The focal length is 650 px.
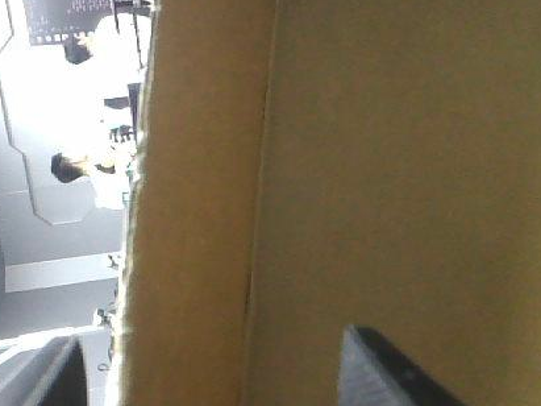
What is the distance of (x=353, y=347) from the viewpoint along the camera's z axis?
110mm

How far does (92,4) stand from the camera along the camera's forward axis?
5.515 meters

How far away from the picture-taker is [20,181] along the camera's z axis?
5333mm

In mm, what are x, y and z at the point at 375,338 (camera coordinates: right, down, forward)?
(18, 23, 114)

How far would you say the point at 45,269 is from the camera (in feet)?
17.620

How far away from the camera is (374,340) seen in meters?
0.112

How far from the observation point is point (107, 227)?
5.585 metres

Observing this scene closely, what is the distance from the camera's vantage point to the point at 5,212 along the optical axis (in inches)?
210.05

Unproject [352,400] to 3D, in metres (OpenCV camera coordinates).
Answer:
(0.013, 0.033, 0.110)

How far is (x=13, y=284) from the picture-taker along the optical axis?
17.309 feet

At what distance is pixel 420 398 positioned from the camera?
3.64 inches
